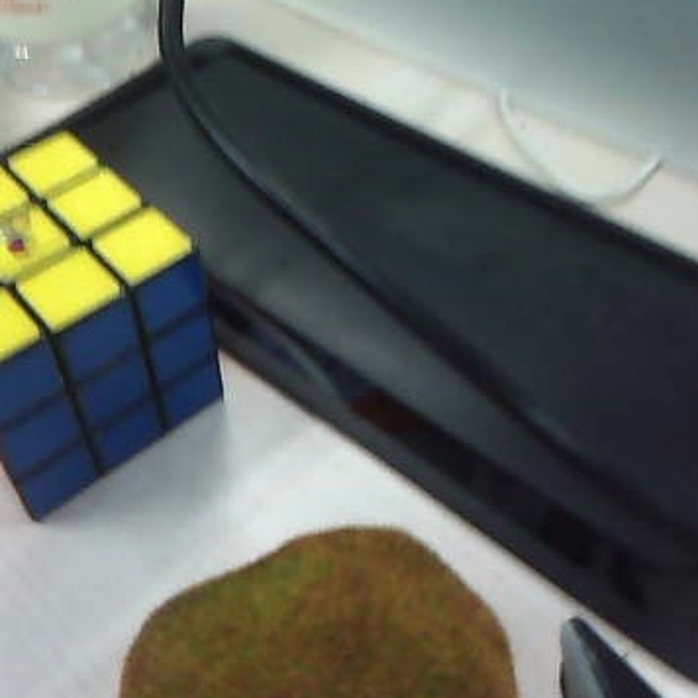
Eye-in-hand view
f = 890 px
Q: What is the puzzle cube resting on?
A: a white surface
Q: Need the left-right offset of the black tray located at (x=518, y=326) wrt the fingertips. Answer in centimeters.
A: 6.6 right
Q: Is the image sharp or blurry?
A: somewhat blurry
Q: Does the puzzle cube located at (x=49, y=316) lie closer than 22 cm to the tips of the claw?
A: yep
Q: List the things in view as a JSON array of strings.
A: ["puzzle cube", "fuzzy brown-green object", "long black object", "black cable", "thin white cord", "clear object", "white surface"]
